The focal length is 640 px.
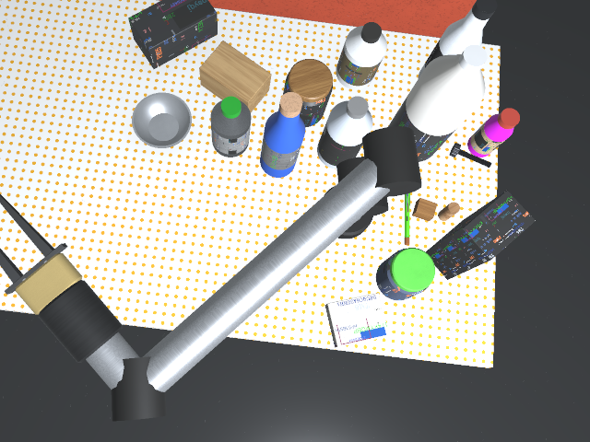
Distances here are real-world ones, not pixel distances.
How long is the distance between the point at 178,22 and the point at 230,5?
45.7 centimetres

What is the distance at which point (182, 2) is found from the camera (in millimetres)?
1046

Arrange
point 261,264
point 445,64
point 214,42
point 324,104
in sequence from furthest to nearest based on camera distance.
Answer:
1. point 214,42
2. point 324,104
3. point 445,64
4. point 261,264

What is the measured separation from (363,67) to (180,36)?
305mm

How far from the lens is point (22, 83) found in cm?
105.6

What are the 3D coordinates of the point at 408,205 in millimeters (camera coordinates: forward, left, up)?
(1065, -188, 25)

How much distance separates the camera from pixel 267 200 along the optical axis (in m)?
1.05

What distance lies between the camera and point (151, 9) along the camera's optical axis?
1.04 meters

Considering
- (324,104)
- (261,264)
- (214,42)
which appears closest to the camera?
(261,264)

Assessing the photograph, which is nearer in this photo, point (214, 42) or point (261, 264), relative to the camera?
point (261, 264)

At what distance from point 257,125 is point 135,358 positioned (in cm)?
47.6

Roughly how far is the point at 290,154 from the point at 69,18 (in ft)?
1.58

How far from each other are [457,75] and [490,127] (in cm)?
22.7

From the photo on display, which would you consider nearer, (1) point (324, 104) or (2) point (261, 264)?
(2) point (261, 264)

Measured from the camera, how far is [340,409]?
1.78 m

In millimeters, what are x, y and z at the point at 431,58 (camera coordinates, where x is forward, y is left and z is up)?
(1059, -225, 267)

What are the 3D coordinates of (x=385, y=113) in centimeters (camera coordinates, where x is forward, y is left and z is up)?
(111.0, -15.7, 18.6)

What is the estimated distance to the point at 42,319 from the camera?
75.4cm

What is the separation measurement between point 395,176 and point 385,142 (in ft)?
0.15

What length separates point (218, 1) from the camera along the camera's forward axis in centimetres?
144.8

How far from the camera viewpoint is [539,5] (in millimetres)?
2168

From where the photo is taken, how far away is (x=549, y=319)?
74.97 inches
